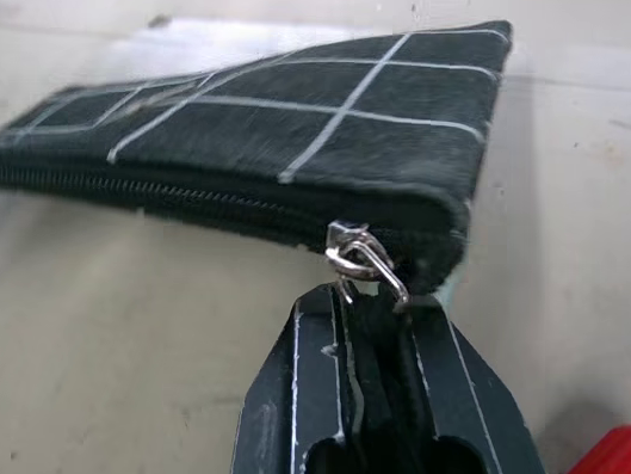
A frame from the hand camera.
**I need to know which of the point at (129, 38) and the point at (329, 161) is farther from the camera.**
the point at (129, 38)

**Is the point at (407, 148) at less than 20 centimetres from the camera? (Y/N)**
Y

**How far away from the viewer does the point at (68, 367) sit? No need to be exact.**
approximately 15 centimetres

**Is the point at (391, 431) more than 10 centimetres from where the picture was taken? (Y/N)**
N

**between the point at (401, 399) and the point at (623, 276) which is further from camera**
the point at (623, 276)

